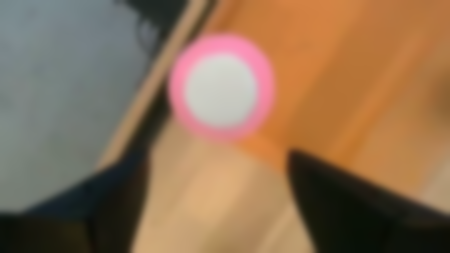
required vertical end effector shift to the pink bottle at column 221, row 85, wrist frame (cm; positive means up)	3.0
